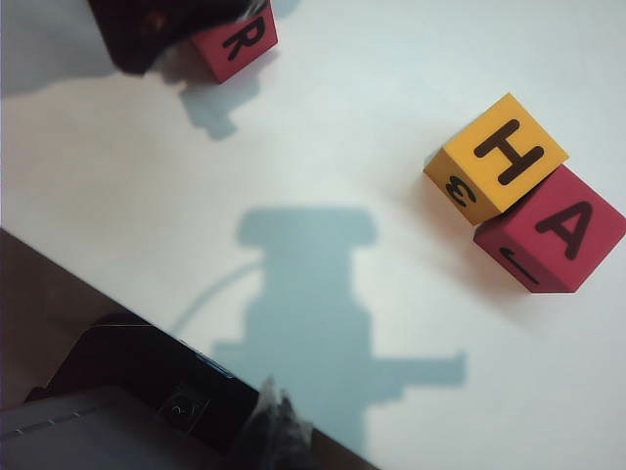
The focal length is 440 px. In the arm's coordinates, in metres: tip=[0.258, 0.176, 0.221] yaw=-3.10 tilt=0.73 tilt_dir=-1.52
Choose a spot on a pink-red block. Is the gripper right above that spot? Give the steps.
Pink-red block: at (553, 230)
Going straight down, the gripper lands at: (310, 346)
Gap right in the picture ~ 0.133 m
Gap up in the picture ~ 0.068 m
Picture right, in the arm's axes = (cos(yaw), sin(yaw)) = (cos(-3.10), sin(-3.10)) = (-0.999, -0.042)
Picture up, in the arm's axes = (-sin(yaw), cos(yaw)) = (0.042, -0.999)
Move = gap right * picture right + gap up * picture up = 0.133 * (-0.999, -0.042) + 0.068 * (0.042, -0.999) = (-0.130, -0.074) m
Goal = tip + move = (0.258, 0.176) + (-0.130, -0.074) = (0.128, 0.102) m
Length of the move = sqrt((-0.130)**2 + (-0.074)**2) = 0.150 m
Lined up (within 0.02 m)? 0.150 >= 0.02, so no
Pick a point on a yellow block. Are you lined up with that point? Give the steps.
Yellow block: at (499, 158)
Going straight down, the gripper lands at: (310, 346)
Gap right in the picture ~ 0.106 m
Gap up in the picture ~ 0.108 m
Picture right, in the arm's axes = (cos(yaw), sin(yaw)) = (cos(-3.10), sin(-3.10)) = (-0.999, -0.042)
Picture up, in the arm's axes = (-sin(yaw), cos(yaw)) = (0.042, -0.999)
Move = gap right * picture right + gap up * picture up = 0.106 * (-0.999, -0.042) + 0.108 * (0.042, -0.999) = (-0.101, -0.112) m
Goal = tip + move = (0.258, 0.176) + (-0.101, -0.112) = (0.157, 0.064) m
Length of the move = sqrt((-0.101)**2 + (-0.112)**2) = 0.151 m
Lined up (within 0.02 m)? 0.151 >= 0.02, so no
